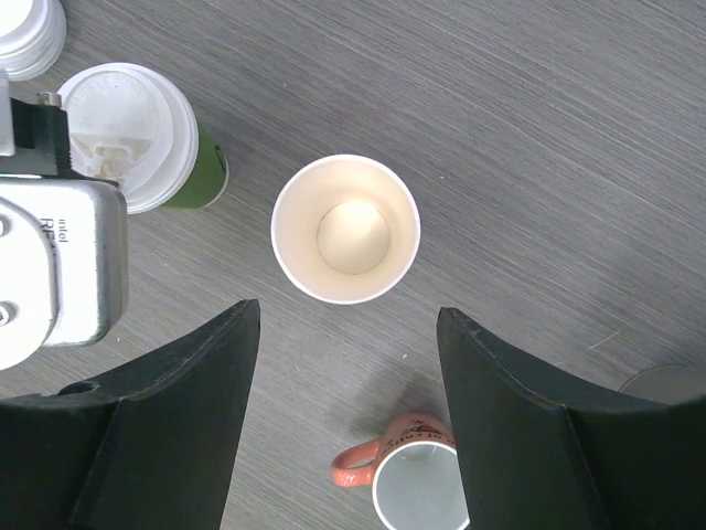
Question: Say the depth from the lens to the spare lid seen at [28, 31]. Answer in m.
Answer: 0.34

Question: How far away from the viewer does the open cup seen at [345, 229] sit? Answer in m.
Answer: 0.36

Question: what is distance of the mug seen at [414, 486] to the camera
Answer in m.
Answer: 0.33

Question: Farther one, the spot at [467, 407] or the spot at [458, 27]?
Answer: spot at [458, 27]

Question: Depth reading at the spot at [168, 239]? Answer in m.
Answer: 0.37

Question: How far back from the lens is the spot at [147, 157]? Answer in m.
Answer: 0.25

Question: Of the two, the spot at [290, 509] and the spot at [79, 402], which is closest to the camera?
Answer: spot at [79, 402]

